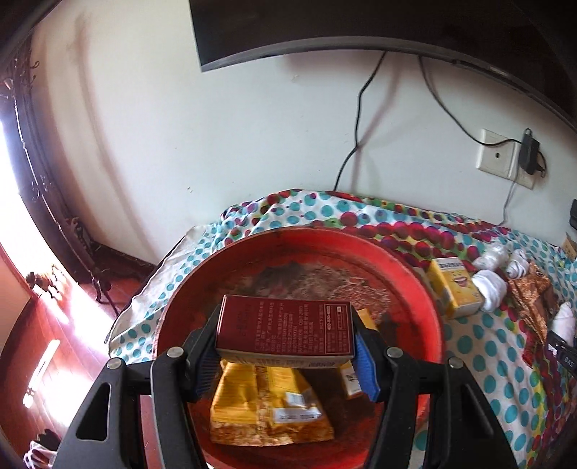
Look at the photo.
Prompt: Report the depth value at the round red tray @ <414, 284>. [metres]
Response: 0.233

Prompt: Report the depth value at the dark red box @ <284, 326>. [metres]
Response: 0.092

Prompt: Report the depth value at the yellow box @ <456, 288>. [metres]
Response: 0.216

